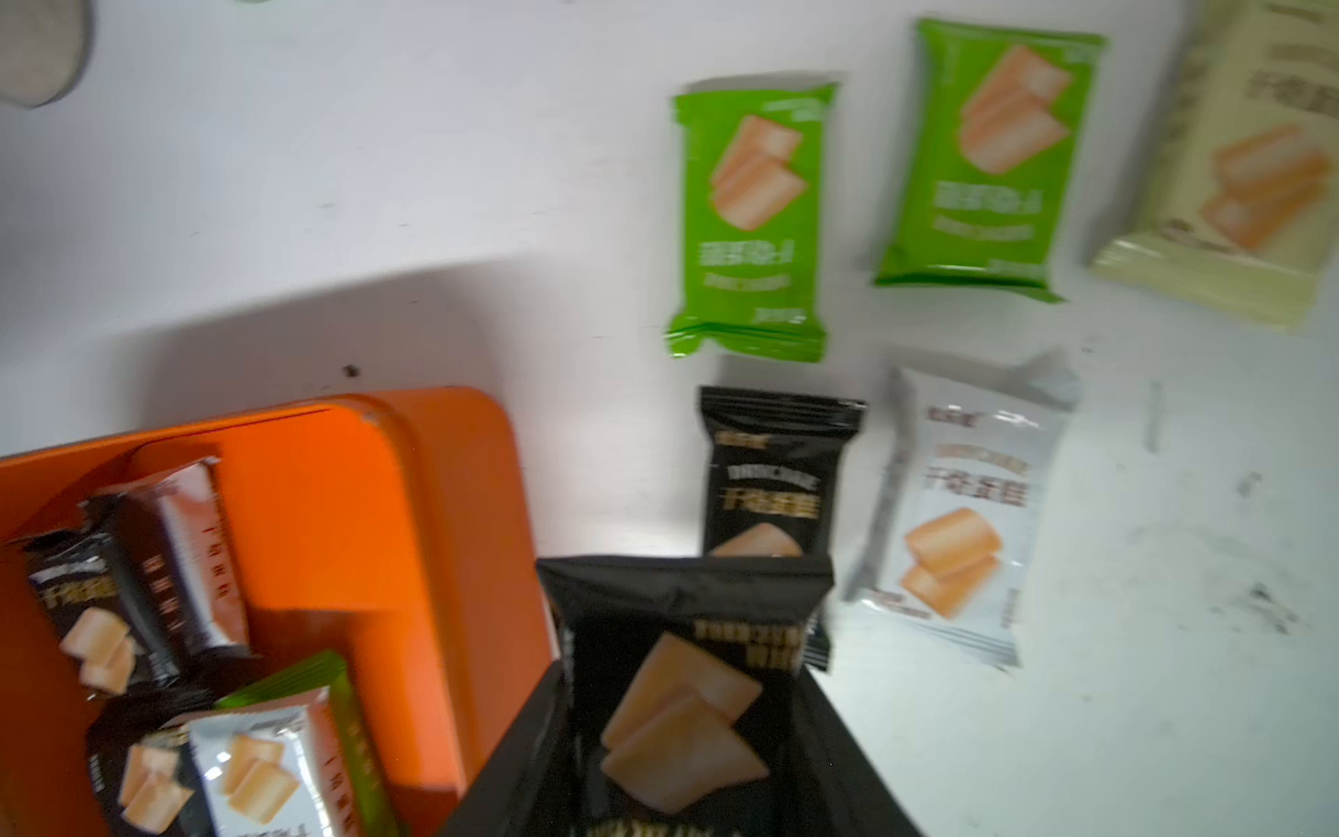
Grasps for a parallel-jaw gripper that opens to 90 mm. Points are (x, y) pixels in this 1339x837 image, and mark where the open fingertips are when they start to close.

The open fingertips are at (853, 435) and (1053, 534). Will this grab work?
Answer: Yes

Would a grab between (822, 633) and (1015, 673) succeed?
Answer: No

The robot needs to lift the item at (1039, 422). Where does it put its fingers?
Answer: [[848, 499], [1048, 539]]

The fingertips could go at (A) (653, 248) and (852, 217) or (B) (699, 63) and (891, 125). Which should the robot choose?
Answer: A

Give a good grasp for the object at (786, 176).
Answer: [[651, 227], [852, 223]]

